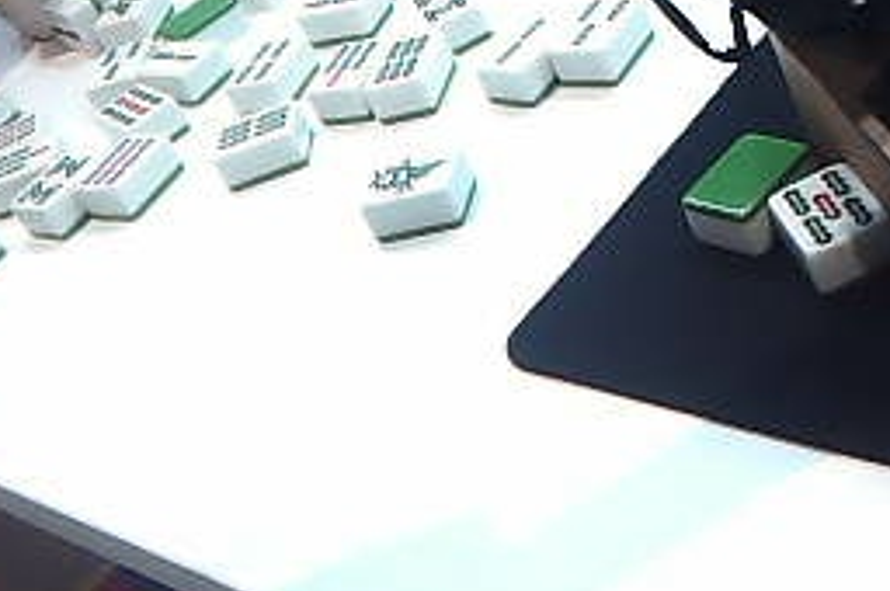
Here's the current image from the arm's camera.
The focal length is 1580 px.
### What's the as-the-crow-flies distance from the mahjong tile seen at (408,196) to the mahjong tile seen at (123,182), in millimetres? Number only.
194

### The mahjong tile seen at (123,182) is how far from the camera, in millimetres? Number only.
800

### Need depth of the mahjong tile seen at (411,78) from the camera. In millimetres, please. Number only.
769

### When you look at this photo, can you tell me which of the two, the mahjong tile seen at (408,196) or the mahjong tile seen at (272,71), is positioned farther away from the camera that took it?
mahjong tile seen at (272,71)

